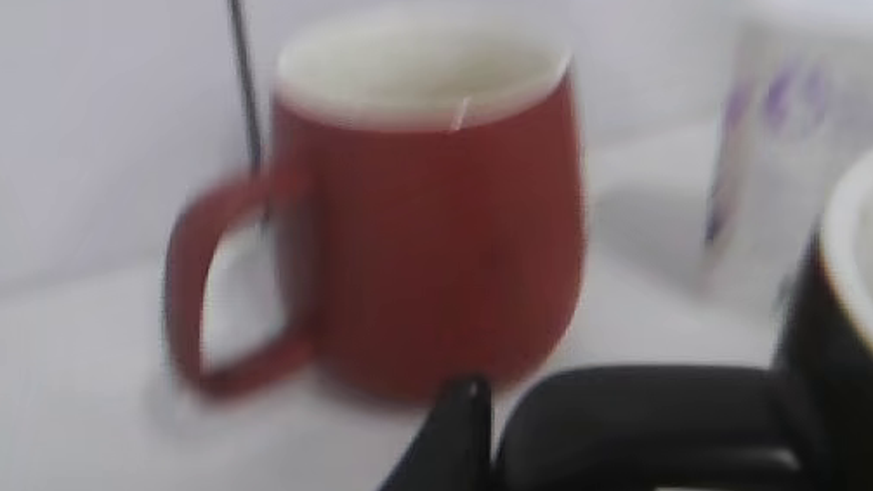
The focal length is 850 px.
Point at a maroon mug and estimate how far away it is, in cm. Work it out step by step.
Position in the image: (419, 181)
Endpoints: (196, 199), (579, 206)
Apparent size = √((579 - 196)² + (206 - 199)²) = 383 px
Physical size ≈ 9.8 cm
Depth = focal length · physical size / apparent size = 850 · 9.8 / 383 = 21.7 cm
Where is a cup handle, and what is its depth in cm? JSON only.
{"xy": [280, 184], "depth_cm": 20.4}
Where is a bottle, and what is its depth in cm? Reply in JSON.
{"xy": [859, 16], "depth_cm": 22.1}
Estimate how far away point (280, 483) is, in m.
0.210
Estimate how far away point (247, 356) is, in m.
0.219
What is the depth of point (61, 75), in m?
0.264
